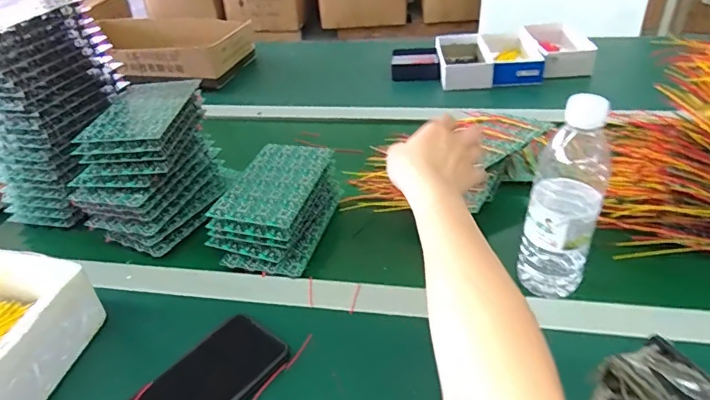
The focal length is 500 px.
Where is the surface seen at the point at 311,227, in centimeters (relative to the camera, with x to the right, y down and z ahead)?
(-5.6, 3.5, 63.5)

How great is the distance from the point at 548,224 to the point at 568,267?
0.263 ft

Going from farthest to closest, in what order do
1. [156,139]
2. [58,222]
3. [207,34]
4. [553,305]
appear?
[207,34] → [58,222] → [156,139] → [553,305]

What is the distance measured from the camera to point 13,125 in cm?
64.4

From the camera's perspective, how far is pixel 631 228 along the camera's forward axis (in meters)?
0.584

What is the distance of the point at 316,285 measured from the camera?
56.4cm

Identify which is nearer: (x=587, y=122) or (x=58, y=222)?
(x=587, y=122)

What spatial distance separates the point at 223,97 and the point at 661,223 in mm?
839

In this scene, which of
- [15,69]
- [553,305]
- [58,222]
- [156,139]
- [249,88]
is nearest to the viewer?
[553,305]

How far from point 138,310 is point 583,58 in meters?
0.867

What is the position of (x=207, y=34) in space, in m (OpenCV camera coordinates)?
(-0.416, -0.467, 1.407)

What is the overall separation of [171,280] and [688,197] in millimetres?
583

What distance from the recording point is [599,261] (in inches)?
22.46

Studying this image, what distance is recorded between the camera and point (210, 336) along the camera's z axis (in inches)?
19.66

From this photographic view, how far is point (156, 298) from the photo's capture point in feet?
1.840

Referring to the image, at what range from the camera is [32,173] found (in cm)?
66.7

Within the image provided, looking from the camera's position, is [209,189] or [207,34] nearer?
[209,189]

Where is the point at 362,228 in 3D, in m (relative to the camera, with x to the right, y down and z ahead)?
(0.009, 0.036, 0.646)

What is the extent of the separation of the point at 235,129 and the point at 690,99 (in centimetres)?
70.5

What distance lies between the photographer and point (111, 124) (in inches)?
24.12

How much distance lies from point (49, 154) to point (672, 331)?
2.475ft

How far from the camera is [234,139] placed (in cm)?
92.7

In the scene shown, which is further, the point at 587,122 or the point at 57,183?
the point at 57,183
